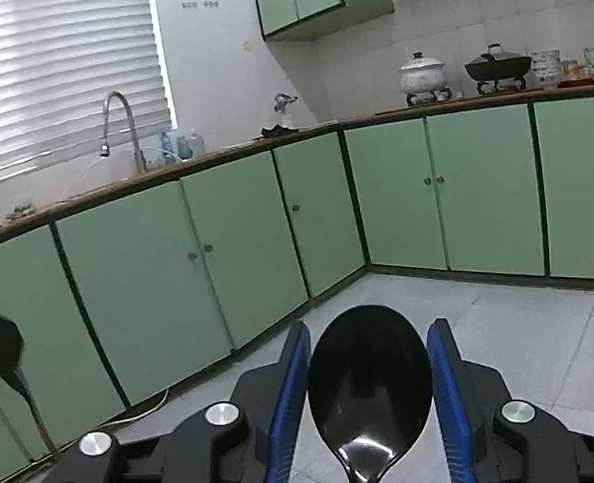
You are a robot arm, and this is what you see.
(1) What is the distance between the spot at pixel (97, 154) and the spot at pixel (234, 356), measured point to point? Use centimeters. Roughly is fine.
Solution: around 107 centimeters
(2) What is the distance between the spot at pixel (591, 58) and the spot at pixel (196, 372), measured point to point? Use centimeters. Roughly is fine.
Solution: around 186 centimeters
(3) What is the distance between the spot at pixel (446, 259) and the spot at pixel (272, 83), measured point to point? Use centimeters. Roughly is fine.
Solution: around 142 centimeters
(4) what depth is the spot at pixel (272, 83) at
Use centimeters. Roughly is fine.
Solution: around 242 centimeters
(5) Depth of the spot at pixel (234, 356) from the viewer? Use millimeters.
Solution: around 1722 millimeters
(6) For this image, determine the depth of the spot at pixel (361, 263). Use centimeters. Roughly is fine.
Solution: around 220 centimeters
